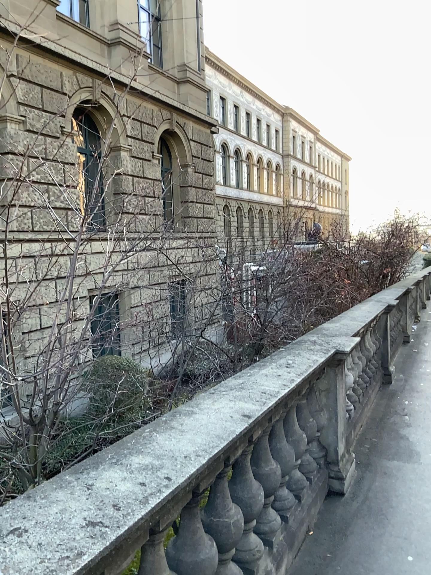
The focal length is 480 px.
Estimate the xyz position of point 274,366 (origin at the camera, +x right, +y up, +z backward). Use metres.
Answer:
(0.33, -0.47, -2.62)

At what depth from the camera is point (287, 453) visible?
2.78 metres

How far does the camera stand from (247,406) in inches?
76.9

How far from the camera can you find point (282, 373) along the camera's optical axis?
2494 mm

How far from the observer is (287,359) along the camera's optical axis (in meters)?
2.74

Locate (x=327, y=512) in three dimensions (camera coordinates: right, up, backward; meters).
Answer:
(0.74, -1.50, -3.10)

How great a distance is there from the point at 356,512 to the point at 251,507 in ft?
4.13

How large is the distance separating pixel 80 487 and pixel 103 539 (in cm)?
24

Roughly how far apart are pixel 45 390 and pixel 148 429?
0.45m

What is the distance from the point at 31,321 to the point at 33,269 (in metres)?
0.34

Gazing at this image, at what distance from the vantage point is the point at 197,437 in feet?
5.25

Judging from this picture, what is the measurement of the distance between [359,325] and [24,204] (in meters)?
2.97

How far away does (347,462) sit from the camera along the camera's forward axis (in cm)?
372

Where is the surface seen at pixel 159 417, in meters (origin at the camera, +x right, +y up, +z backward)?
(-0.21, -0.53, -1.84)

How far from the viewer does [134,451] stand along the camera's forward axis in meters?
1.48

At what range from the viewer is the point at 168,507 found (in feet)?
4.28

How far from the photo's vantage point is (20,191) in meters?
1.73

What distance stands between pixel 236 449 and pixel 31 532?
0.97 m
